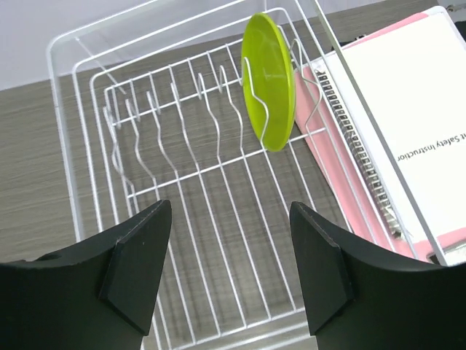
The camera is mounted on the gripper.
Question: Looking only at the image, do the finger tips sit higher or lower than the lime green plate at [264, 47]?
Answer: Lower.

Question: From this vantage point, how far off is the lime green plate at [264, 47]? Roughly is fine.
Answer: About 12 inches.

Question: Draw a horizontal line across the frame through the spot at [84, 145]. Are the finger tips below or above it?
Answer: Below.

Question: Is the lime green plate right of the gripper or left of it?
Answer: Right.

